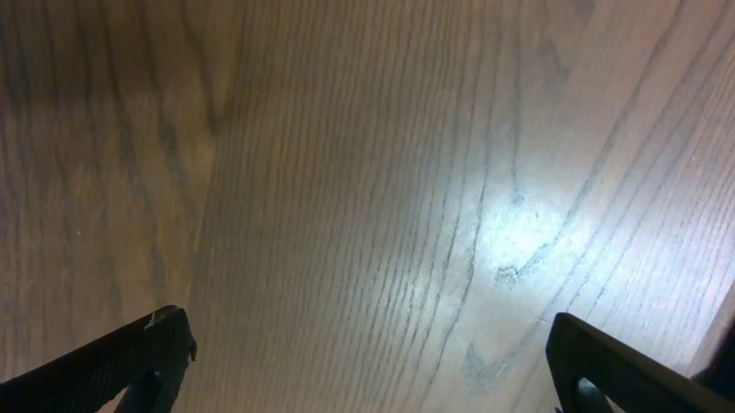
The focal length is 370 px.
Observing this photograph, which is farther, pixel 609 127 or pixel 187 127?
pixel 609 127

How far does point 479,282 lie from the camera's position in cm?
23.7

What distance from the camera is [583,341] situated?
0.262 ft

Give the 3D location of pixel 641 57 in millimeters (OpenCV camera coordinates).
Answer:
(162, -86, 215)

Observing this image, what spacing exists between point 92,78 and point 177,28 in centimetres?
4.8

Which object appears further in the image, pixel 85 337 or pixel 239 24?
pixel 85 337

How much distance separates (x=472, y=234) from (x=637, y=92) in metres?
0.13

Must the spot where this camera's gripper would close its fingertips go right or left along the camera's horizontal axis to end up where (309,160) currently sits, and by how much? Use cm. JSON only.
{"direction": "left", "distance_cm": 3.0}

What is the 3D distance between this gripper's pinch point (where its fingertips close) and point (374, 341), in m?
0.15

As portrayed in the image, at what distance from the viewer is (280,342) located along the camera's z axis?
0.23 m

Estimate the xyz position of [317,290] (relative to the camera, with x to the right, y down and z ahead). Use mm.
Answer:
(-28, 52, 223)

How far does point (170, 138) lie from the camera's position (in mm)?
191

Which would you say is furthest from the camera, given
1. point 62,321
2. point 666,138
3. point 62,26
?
point 666,138

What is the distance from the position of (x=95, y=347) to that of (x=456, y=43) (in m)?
0.20

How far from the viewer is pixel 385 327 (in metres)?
0.24

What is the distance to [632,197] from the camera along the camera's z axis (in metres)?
0.24

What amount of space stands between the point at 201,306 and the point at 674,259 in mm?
312

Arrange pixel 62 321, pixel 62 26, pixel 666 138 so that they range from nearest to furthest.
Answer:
pixel 62 26 → pixel 62 321 → pixel 666 138

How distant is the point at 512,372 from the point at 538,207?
12.0cm

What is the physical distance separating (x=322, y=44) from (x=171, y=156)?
0.10 m

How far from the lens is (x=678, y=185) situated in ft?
0.79

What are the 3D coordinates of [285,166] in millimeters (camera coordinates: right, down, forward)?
(-43, -21, 202)

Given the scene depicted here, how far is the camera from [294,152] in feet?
0.66

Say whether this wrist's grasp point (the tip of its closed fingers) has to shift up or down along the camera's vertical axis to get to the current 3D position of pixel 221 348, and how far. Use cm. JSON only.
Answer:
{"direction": "down", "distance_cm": 5.2}

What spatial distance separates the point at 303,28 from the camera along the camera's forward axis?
18.6 cm

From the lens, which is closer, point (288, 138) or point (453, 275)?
point (288, 138)

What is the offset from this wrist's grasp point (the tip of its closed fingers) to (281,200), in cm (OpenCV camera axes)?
(-4.5, -3.7, 11.2)
